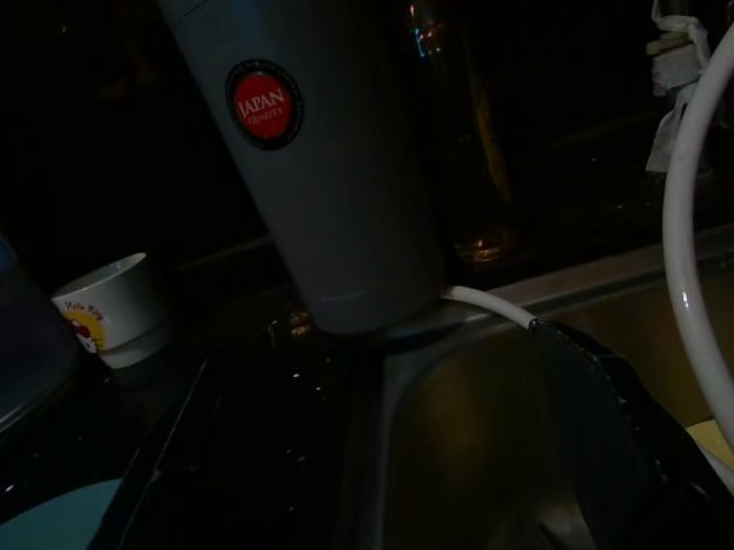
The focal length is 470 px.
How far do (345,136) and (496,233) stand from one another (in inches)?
5.83

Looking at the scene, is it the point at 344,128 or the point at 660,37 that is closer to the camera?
the point at 344,128

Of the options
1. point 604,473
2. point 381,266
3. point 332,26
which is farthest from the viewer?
point 381,266

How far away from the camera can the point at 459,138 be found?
12.63 inches

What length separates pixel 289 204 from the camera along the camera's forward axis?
11.37 inches

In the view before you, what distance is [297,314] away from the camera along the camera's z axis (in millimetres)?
388

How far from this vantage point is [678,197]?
195mm

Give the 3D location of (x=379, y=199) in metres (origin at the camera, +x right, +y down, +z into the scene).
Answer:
(0.008, -0.043, 0.288)

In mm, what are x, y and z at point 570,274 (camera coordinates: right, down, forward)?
(148, 4, 333)

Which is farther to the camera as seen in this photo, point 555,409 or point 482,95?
point 482,95

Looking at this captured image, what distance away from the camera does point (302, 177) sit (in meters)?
0.276

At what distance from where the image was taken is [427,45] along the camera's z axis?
29.8 cm

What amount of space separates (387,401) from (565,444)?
0.217m

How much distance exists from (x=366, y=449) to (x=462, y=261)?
17.1cm

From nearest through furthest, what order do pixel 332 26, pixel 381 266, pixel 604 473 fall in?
pixel 604 473, pixel 332 26, pixel 381 266

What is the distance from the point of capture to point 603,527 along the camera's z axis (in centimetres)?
7.6

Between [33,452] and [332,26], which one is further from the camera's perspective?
[33,452]

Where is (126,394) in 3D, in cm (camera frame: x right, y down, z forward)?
(-18.9, 10.0, 36.4)

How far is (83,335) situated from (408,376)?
286 millimetres

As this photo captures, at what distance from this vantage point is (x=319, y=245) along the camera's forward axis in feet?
0.976

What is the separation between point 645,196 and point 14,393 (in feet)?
1.761

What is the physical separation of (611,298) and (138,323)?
38.2 cm

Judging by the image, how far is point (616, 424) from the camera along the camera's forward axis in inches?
2.91
